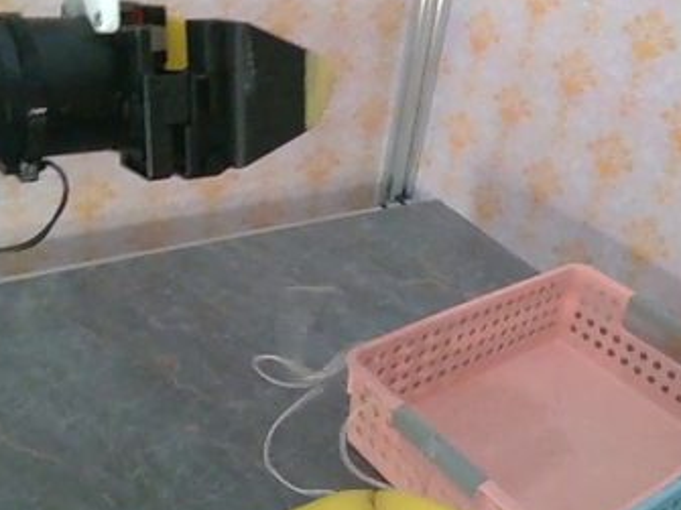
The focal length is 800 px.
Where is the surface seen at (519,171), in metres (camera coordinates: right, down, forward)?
(0.204, -0.095, 0.892)

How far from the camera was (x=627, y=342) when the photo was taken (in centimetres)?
71.0

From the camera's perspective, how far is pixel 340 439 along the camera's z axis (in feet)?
2.043

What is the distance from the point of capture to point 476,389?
0.687 metres

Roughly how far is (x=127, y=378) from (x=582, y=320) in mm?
412

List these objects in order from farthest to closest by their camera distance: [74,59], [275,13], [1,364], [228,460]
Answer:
[275,13]
[1,364]
[228,460]
[74,59]

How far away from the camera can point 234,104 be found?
330mm

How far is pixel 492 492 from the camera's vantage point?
1.575ft

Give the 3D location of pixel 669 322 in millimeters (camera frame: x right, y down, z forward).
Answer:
(285, 58, 675)

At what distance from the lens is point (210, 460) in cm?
58.9

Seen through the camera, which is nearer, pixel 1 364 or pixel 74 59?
pixel 74 59

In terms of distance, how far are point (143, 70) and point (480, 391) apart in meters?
0.466

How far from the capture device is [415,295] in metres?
0.810

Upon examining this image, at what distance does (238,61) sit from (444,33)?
0.675 meters

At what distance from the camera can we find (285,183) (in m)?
0.975

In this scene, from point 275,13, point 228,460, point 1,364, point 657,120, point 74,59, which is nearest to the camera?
point 74,59

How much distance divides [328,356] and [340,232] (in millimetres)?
229

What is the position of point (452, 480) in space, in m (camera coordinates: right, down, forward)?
(0.071, 0.142, 0.503)

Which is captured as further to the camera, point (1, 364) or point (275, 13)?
point (275, 13)

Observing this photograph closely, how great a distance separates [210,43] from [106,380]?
0.399 metres

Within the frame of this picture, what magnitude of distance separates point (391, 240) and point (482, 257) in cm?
10.6

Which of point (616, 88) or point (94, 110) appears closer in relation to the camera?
point (94, 110)

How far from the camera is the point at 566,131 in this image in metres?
0.825
